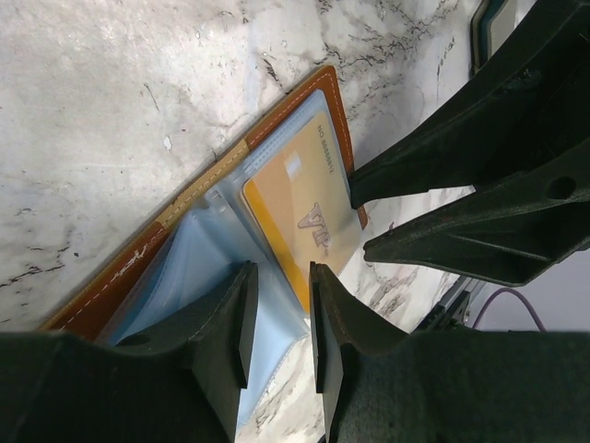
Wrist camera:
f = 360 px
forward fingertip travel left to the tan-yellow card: 1.1 inches
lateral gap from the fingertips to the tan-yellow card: 0.3 inches right
